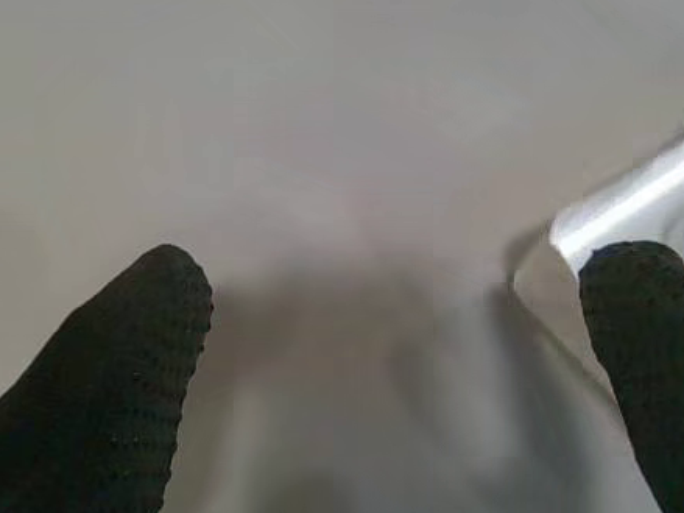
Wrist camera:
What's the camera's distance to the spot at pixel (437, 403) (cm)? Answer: ~15.0 cm
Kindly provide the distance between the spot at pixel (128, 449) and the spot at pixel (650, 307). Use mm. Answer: ~66 mm
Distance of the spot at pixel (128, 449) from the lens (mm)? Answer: ~70 mm
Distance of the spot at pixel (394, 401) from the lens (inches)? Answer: ~5.9 in
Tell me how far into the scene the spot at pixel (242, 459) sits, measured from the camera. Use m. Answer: ~0.141 m
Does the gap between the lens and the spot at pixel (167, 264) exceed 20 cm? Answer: no
